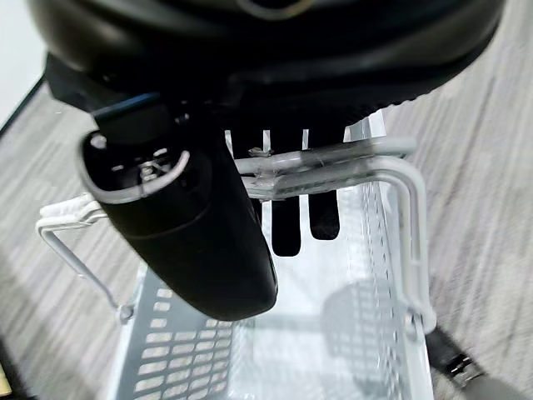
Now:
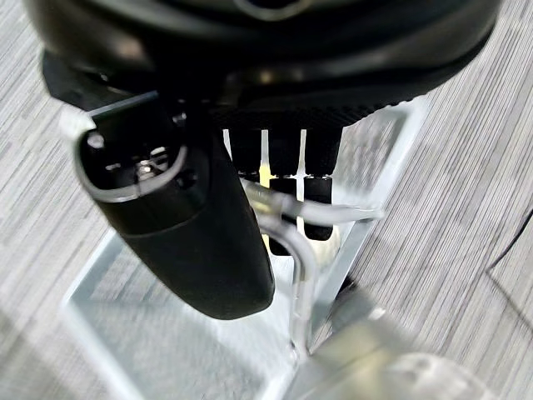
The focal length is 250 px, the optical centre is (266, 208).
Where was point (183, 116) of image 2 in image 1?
on the gripper
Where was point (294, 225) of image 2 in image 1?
moved
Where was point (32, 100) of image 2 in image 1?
hidden
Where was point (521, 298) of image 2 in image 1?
out of view
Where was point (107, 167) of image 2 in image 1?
on the gripper
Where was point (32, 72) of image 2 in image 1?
hidden
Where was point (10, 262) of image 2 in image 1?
[101, 345]
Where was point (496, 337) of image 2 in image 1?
out of view
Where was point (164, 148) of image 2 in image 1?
on the gripper
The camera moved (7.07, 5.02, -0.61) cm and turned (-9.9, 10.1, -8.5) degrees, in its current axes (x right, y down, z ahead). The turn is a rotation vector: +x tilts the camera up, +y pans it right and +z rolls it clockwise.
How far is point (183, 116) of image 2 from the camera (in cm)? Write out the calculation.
Match in image 1: it moves with the camera, so can't triangulate
Depth ~ 5.2 cm
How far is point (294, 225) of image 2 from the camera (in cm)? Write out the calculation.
Match in image 1: it moved, so can't triangulate
Depth ~ 11.5 cm
